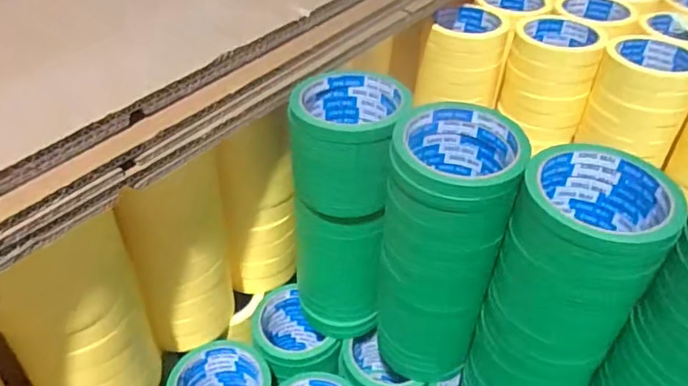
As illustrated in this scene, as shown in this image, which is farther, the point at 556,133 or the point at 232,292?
the point at 556,133

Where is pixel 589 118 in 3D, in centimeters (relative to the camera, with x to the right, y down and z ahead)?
(27.9, -8.5, 61.3)

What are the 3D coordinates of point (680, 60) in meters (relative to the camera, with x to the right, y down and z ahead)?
(0.356, -0.141, 0.572)

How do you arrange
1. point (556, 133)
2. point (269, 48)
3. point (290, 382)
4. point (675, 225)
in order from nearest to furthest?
point (675, 225) < point (269, 48) < point (290, 382) < point (556, 133)

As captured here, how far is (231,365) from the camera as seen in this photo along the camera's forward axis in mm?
539

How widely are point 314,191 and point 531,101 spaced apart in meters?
0.322

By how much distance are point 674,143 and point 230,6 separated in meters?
0.485

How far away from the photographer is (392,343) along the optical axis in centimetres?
51.1

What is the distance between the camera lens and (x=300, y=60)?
0.434 m

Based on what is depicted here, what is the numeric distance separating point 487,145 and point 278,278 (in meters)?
0.282

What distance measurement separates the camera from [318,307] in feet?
1.766

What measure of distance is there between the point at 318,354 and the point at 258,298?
0.091m

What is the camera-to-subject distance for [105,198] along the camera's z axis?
31.9cm

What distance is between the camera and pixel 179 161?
0.357 meters

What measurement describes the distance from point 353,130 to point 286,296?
0.850 ft

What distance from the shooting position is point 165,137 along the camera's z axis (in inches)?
13.56

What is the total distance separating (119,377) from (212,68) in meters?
0.252

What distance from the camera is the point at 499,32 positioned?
0.613m

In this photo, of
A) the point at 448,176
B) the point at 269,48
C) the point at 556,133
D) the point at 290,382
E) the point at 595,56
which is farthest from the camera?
the point at 556,133

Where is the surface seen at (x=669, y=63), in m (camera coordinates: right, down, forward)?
(0.348, -0.139, 0.578)

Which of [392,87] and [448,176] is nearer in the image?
[448,176]

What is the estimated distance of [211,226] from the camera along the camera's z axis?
46.9cm

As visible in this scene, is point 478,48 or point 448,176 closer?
point 448,176
